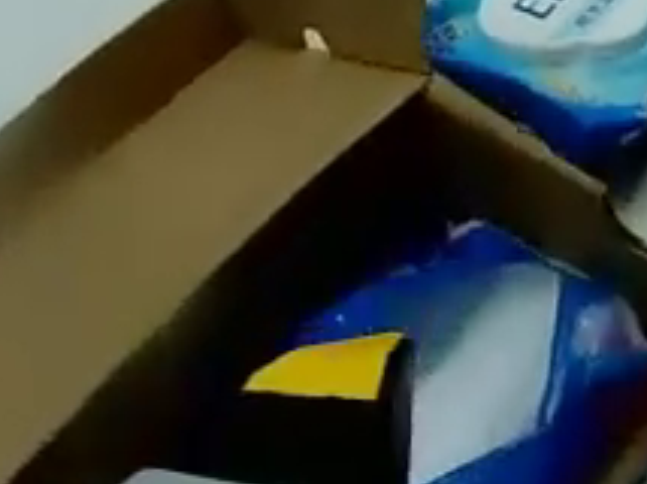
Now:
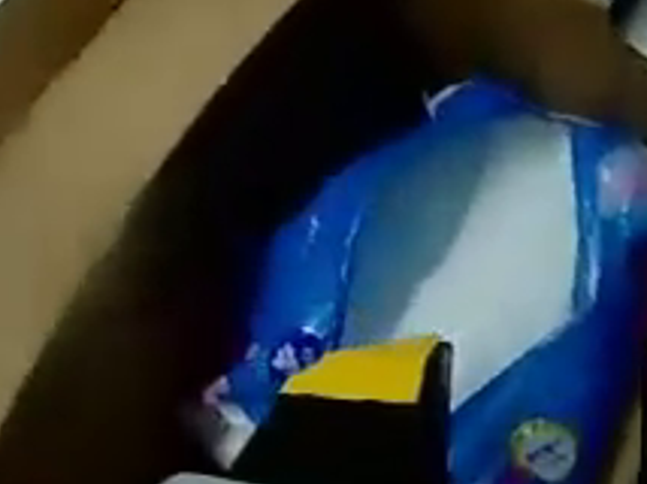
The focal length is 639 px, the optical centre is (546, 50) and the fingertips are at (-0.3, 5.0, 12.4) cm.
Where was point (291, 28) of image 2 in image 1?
[336, 170]
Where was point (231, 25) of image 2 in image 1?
[289, 150]
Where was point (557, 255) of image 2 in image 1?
[532, 379]
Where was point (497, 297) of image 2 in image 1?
[475, 404]
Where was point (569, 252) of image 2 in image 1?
[542, 378]
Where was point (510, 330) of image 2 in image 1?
[481, 431]
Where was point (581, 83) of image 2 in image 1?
[577, 245]
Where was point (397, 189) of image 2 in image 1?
[409, 306]
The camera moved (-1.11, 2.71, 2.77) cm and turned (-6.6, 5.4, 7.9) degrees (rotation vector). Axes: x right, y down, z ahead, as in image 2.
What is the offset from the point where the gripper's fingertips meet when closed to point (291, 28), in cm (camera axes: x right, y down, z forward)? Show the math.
Match in image 1: (336, 170)
Lens distortion: too large to triangulate
Depth ≈ 13.7 cm
Right of the camera ≈ -5.8 cm
Down from the camera ≈ -0.5 cm
From the fingertips = (right, down, depth) - fingertips = (-5.8, -0.5, 13.7) - (-0.3, 5.0, 12.4) = (-5.5, -5.5, 1.3) cm
If I closed now, would that point be between the fingertips? no
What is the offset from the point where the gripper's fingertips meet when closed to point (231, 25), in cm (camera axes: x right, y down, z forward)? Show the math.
Match in image 1: (289, 150)
Lens distortion: too large to triangulate
Depth ≈ 14.4 cm
Right of the camera ≈ -7.8 cm
Down from the camera ≈ -0.6 cm
From the fingertips = (right, down, depth) - fingertips = (-7.8, -0.6, 14.4) - (-0.3, 5.0, 12.4) = (-7.5, -5.6, 2.0) cm
If I closed now, would that point be between the fingertips? no
